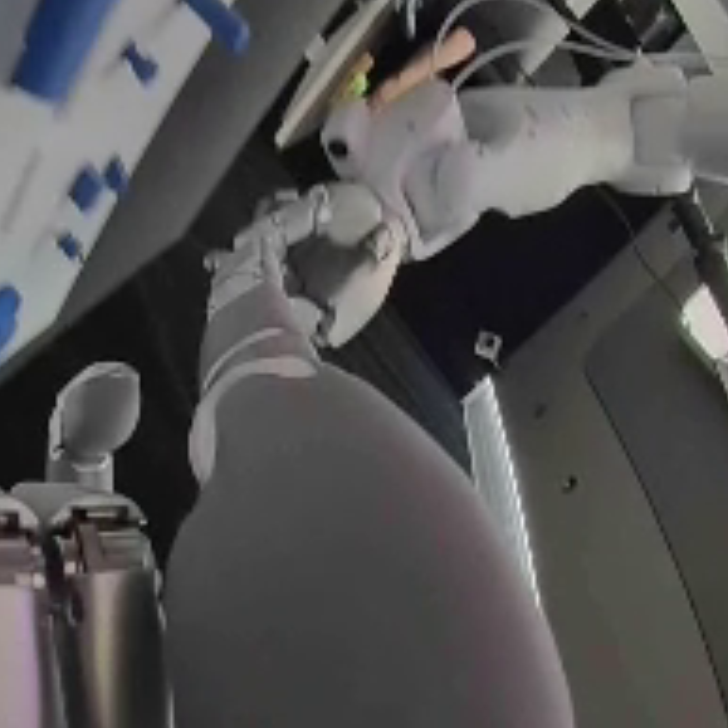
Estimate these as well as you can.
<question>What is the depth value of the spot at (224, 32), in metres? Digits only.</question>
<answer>0.255</answer>
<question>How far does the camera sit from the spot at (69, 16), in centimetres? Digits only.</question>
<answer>14.2</answer>
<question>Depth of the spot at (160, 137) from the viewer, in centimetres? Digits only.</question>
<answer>41.6</answer>
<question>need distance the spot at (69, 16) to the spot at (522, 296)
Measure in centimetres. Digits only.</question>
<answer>275.1</answer>
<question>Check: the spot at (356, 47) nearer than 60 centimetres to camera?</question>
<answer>no</answer>
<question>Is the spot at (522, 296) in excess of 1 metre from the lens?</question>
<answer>yes</answer>
